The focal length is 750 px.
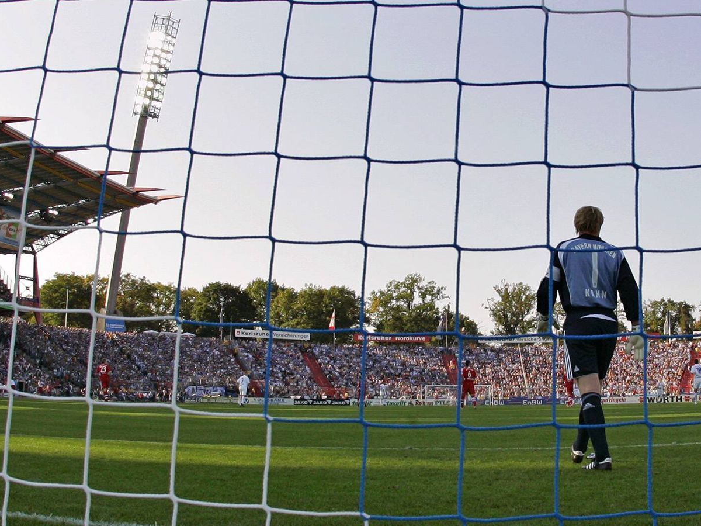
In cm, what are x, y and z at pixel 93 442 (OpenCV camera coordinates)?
(-237, 165, 694)

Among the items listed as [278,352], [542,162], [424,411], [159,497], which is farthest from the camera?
[278,352]

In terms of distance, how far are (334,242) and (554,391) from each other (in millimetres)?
1368

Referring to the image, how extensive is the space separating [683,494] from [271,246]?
99.8 inches

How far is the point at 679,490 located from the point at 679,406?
1688 centimetres

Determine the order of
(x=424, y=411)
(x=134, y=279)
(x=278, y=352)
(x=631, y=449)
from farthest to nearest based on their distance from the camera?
(x=134, y=279) > (x=278, y=352) > (x=424, y=411) > (x=631, y=449)

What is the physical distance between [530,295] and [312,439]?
28548mm

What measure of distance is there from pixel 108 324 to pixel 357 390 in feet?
49.1

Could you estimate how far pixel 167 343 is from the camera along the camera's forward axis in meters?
33.8

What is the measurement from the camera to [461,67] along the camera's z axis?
4311 millimetres

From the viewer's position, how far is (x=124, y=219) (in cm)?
2660

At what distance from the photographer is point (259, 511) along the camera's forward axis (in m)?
3.59

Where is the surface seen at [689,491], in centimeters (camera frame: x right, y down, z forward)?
(182, 123, 400)

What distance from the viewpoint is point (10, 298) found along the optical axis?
30501mm

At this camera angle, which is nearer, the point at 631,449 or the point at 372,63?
the point at 372,63

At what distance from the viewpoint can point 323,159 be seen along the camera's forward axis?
4.10 m

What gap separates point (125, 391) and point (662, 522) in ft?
88.4

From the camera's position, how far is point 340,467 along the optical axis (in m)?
5.15

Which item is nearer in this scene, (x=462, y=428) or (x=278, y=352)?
(x=462, y=428)

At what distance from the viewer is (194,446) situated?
6800mm

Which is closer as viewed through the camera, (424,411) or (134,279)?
(424,411)

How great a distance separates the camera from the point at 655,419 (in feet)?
41.0

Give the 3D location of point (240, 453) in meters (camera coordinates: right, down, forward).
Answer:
(-0.90, 1.56, 6.12)
